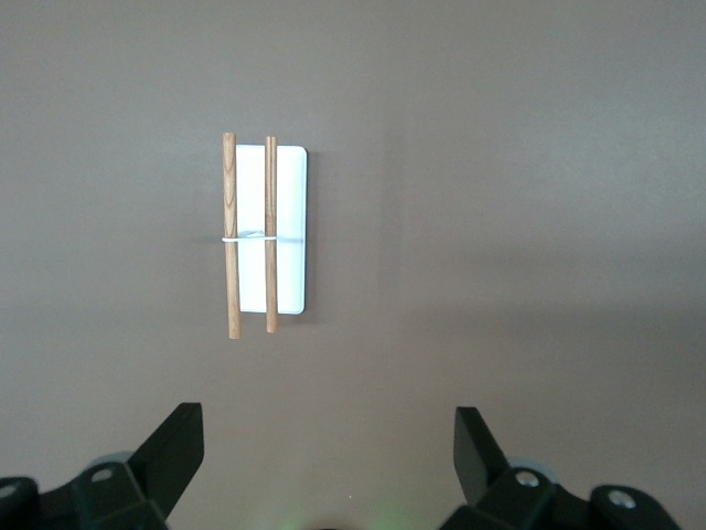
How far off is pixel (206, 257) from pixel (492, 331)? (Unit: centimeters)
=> approx 43.5 cm
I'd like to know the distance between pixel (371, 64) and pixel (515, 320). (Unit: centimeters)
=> My estimate is 41.4 cm.
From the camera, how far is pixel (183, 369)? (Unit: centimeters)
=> Maybe 66.2 cm.
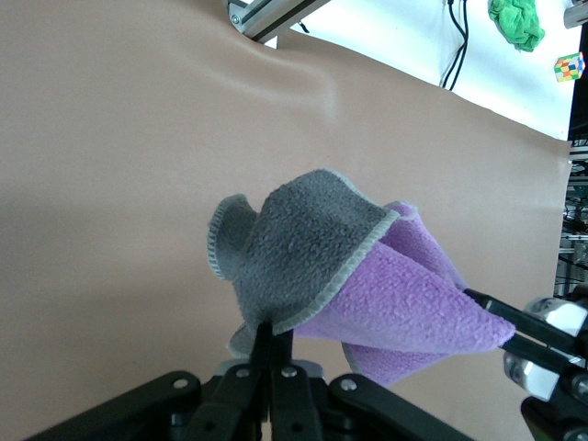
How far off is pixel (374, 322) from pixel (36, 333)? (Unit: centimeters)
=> approx 41.7 cm
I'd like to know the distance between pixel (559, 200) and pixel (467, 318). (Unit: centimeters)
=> My estimate is 128.2 cm.
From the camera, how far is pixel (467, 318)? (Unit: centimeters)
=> Maybe 15.4 cm.
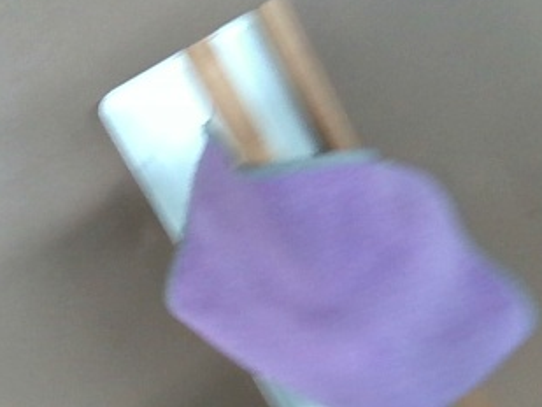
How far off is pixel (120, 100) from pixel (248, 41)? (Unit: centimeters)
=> approx 7.9 cm
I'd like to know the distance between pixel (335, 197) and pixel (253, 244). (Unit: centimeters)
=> My estimate is 4.8 cm.
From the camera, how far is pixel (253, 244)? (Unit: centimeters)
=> Maybe 30.3 cm.
